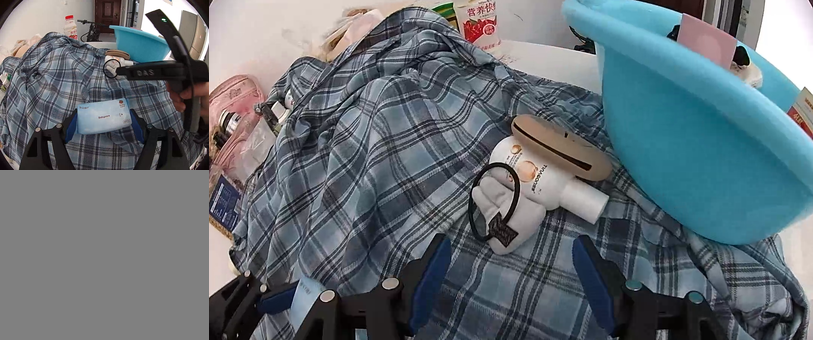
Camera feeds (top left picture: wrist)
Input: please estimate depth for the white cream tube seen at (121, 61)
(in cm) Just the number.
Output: 22.8
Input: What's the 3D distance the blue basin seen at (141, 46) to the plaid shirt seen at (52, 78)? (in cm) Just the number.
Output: 27.1
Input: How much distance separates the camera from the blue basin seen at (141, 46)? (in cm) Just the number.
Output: 20.5
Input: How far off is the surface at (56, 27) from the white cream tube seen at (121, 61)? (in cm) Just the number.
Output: 103.4
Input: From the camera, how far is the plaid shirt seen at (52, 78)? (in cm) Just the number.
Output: 17.2
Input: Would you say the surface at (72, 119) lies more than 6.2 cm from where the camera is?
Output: yes
